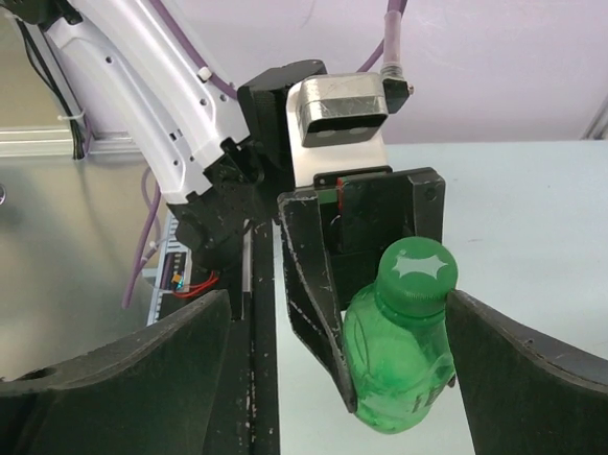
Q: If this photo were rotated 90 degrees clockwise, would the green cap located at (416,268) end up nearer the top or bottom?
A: bottom
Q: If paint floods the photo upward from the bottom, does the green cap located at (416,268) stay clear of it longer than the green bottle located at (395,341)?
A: yes
